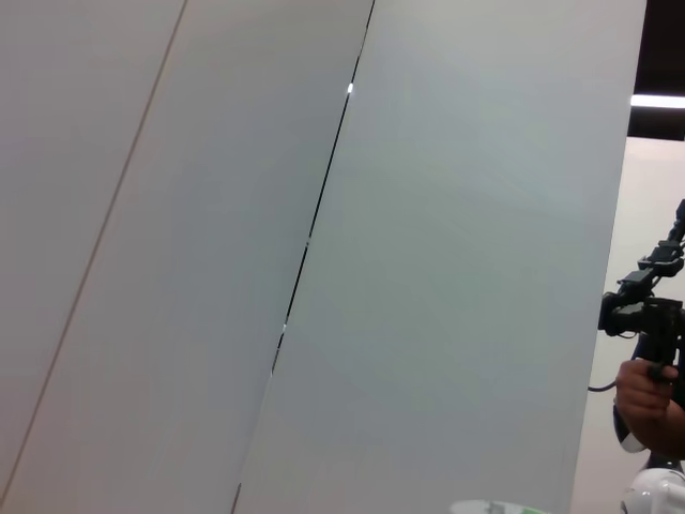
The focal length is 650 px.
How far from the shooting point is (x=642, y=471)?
6.206 ft

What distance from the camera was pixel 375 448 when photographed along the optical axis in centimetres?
82.3

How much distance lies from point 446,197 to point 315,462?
390 mm

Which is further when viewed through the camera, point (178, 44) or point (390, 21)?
point (390, 21)

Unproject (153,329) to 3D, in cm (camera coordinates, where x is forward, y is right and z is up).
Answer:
(61.0, -16.9, -6.5)

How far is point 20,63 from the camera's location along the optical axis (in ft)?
1.394

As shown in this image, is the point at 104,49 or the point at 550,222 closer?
the point at 104,49

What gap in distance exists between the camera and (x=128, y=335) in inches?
22.72

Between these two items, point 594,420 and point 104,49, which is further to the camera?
point 594,420

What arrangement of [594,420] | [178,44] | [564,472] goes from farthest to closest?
1. [594,420]
2. [564,472]
3. [178,44]

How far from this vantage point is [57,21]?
44.6 cm

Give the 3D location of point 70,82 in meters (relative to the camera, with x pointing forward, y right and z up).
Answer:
(0.466, -0.188, 0.125)

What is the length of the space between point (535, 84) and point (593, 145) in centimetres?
11.7

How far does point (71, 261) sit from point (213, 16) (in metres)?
0.269

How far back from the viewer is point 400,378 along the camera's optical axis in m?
0.839

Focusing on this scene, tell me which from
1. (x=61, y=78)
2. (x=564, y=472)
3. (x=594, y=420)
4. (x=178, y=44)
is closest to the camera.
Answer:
(x=61, y=78)

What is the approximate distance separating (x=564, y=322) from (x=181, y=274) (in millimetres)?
477

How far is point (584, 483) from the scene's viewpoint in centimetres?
228.8

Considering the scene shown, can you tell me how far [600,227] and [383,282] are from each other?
287 mm

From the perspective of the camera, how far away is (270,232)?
2.626 feet

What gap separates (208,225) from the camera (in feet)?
2.186

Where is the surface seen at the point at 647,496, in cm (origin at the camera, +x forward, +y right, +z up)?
(177.4, 84.1, -64.0)

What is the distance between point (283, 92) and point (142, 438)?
0.408 metres
